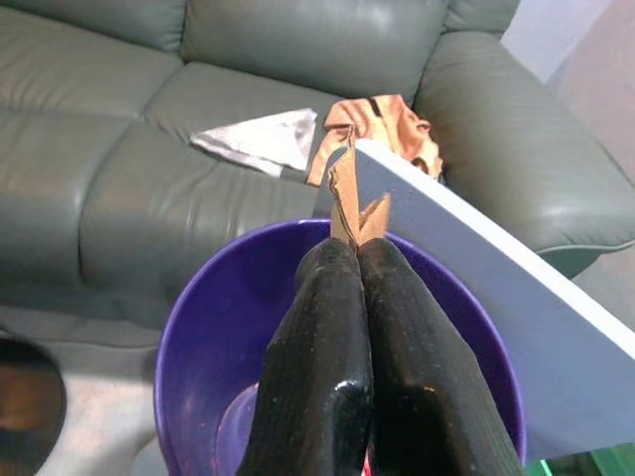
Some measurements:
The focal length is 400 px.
Input: How far does the camera sit from the spot at (64, 254)? Reply in plain English.
Output: About 0.538 meters from the camera.
Input: How far does the camera sit from the spot at (499, 249)? Reply in plain English.
Output: About 0.346 meters from the camera.
Input: How far does the camera sit from the spot at (607, 177)? Reply in plain English.
Output: About 0.608 meters from the camera.
Input: How far does the camera sit from the spot at (92, 432)? Reply in plain English.
Output: About 0.733 meters from the camera.
Input: How far does the camera sit from the spot at (362, 259)? Reply in plain English.
Output: About 0.086 meters from the camera.
Input: How far does the camera sit from the spot at (161, 363)? Reply in plain English.
Output: About 0.272 meters from the camera.
Input: Find the depth of the spot at (161, 87). Reply in plain English.
Output: It's roughly 0.764 meters from the lens.
